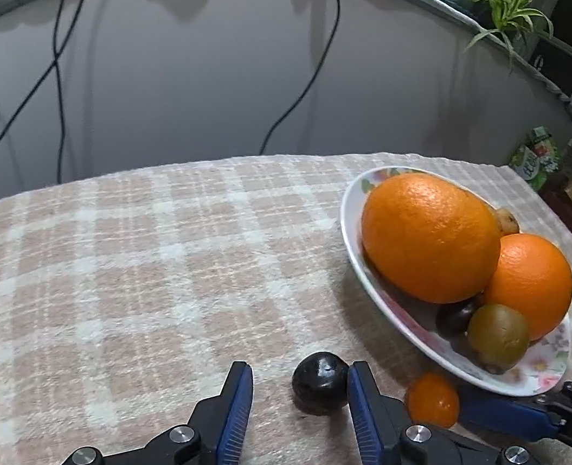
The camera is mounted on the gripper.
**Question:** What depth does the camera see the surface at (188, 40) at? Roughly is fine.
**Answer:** 0.30 metres

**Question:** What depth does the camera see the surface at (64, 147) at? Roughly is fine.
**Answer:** 0.31 metres

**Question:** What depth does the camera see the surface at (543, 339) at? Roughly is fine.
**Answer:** 0.16 metres

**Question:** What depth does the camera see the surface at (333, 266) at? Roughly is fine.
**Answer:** 0.19 metres

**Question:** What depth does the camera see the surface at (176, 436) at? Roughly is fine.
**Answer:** 0.07 metres

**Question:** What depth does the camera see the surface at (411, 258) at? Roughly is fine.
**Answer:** 0.13 metres

